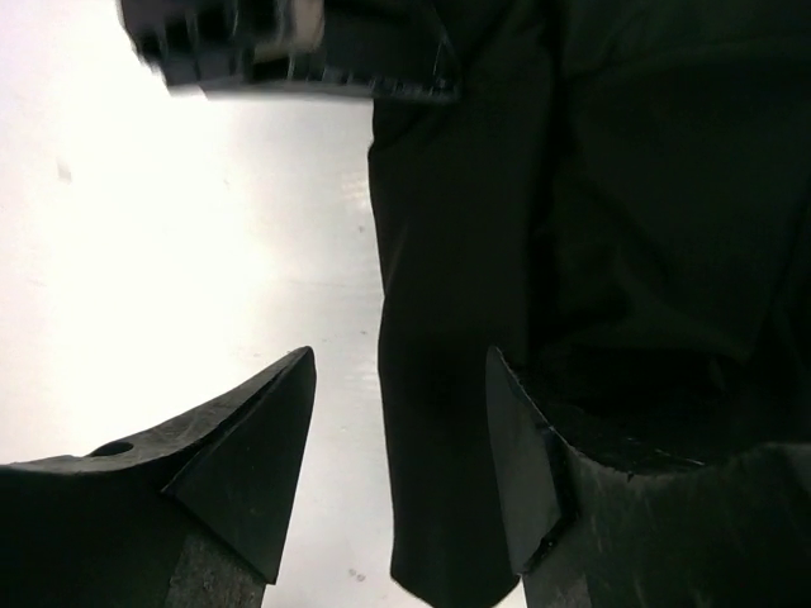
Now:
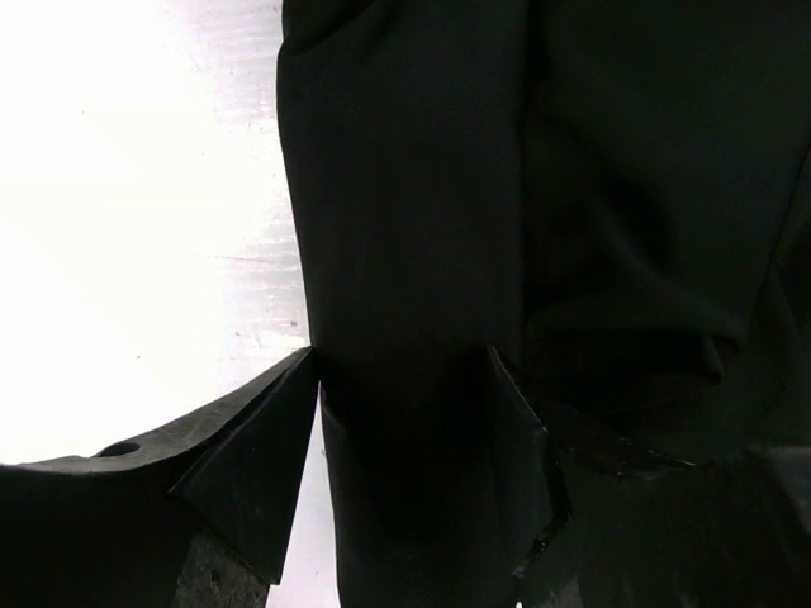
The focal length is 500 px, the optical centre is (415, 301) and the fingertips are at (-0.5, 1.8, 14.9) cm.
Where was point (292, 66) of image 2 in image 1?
[378, 158]
